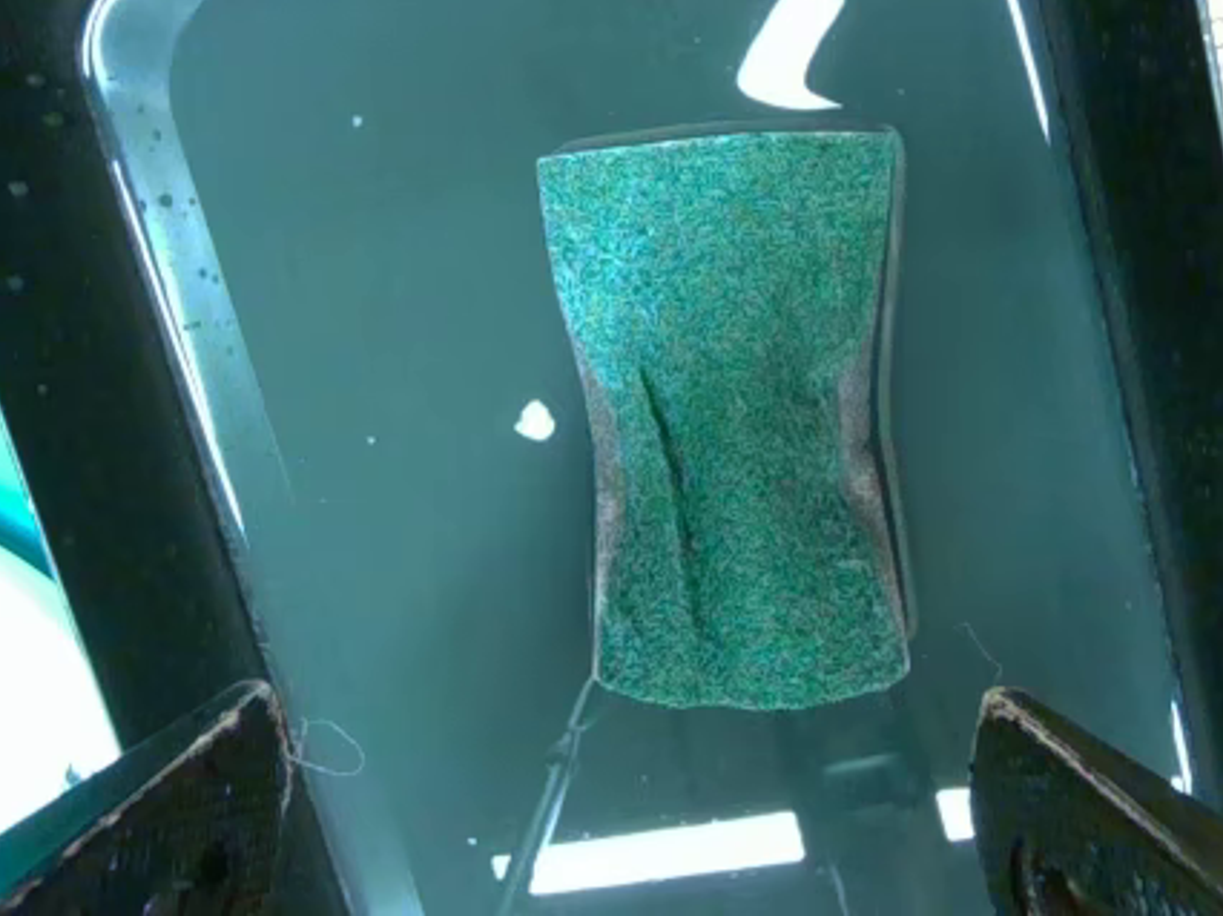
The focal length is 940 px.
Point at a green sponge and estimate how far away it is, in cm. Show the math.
Location: (724, 228)
Edge pixels: (720, 137), (727, 705)
Apparent size = √((727 − 720)² + (705 − 137)²) = 568 px
True size ≈ 9.0 cm
Distance from the camera = focal length × true size ÷ apparent size = 940 × 9.0 ÷ 568 = 14.9 cm
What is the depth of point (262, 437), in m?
0.18
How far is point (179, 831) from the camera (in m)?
0.07
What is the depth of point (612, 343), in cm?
14.8
